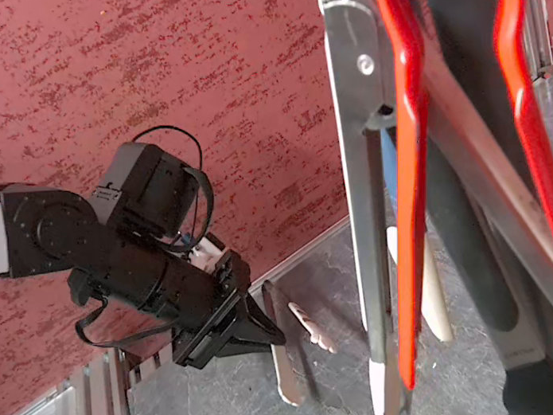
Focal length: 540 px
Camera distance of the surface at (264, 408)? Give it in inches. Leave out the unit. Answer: 22.5
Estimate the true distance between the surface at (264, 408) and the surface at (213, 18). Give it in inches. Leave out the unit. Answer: 16.0
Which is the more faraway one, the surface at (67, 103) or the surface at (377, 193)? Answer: surface at (67, 103)
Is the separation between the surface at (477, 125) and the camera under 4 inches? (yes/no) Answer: No
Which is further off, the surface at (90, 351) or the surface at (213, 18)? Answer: surface at (90, 351)
